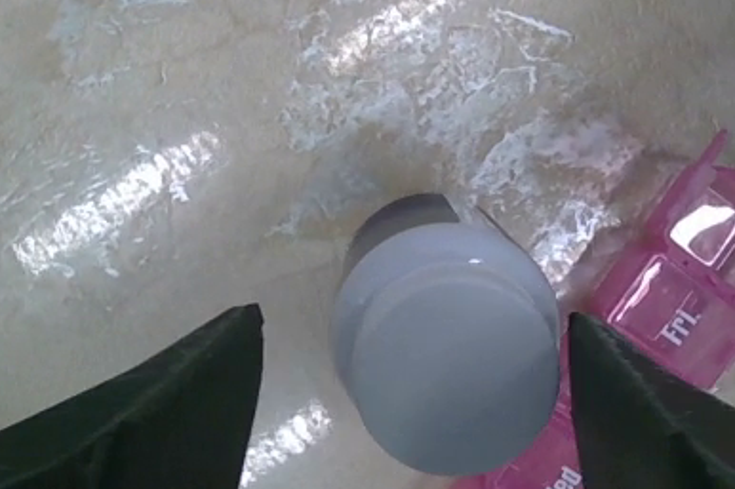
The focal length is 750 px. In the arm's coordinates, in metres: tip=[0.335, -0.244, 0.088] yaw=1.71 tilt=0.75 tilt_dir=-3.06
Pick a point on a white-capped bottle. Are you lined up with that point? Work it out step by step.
White-capped bottle: pixel (446, 351)
Where the gripper would land, going straight down: (412, 326)
Error right in the image ≈ 0.006 m
Error up in the image ≈ -0.001 m
Image right, in the arm's axes = (cos(yaw), sin(yaw)) = (cos(1.71), sin(1.71)) = (-0.139, 0.990)
Image up, in the arm's axes = (-sin(yaw), cos(yaw)) = (-0.990, -0.139)
Move = error right × image right + error up × image up = 0.006 × (-0.139, 0.990) + (-0.001) × (-0.990, -0.139) = (0.000, 0.006) m
New position = tip + move = (0.335, -0.244) + (0.000, 0.006) = (0.335, -0.238) m
Distance to move = √(0.000² + 0.006²) = 0.006 m
Lined up (within 0.02 m)? 0.006 < 0.02, so yes
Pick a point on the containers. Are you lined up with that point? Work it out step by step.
Containers: pixel (680, 312)
Where the gripper would land, going straight down: (412, 326)
Error right in the image ≈ 0.075 m
Error up in the image ≈ -0.011 m
Image right, in the arm's axes = (cos(yaw), sin(yaw)) = (cos(1.71), sin(1.71)) = (-0.139, 0.990)
Image up, in the arm's axes = (-sin(yaw), cos(yaw)) = (-0.990, -0.139)
Move = error right × image right + error up × image up = 0.075 × (-0.139, 0.990) + (-0.011) × (-0.990, -0.139) = (0.000, 0.076) m
New position = tip + move = (0.335, -0.244) + (0.000, 0.076) = (0.335, -0.168) m
Distance to move = √(0.000² + 0.076²) = 0.076 m
Lined up (within 0.02 m)? 0.076 ≥ 0.02, so no
